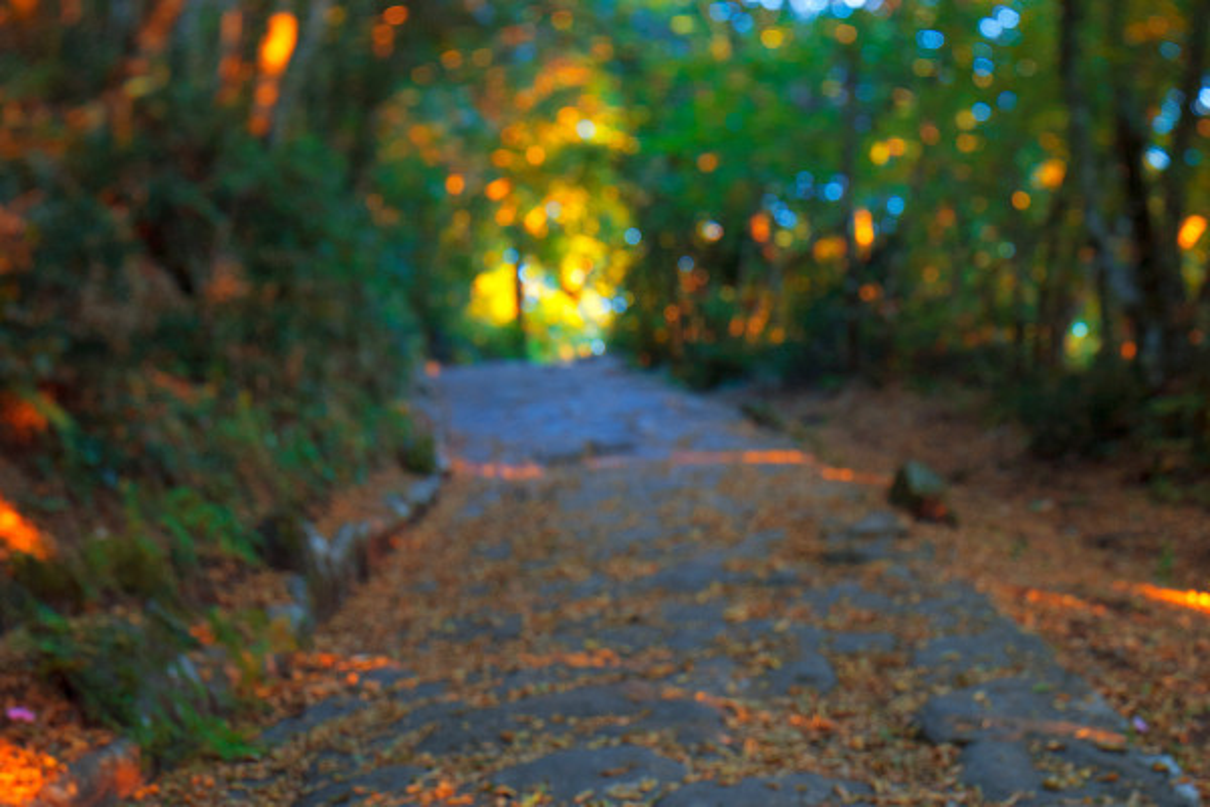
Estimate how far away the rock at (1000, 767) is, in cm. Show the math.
Endpoints: (961, 777), (1041, 777)
True size ≈ 22.2 cm
Size in the image = 1041 - 961 = 80 px
Focal length ≈ 1100 px
Depth = focal length × true size / size in the image = 1100 × 22.2 / 80 = 305.2 cm
